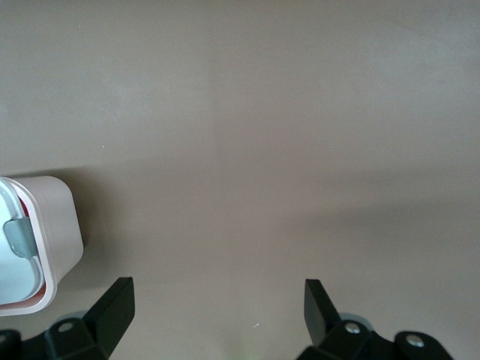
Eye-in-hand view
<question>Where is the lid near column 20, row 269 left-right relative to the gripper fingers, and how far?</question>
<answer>Left by 33.0 cm</answer>
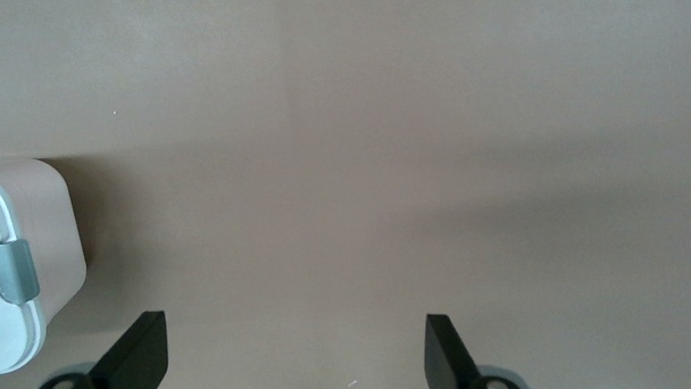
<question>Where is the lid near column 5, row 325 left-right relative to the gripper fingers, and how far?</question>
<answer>Left by 32.0 cm</answer>
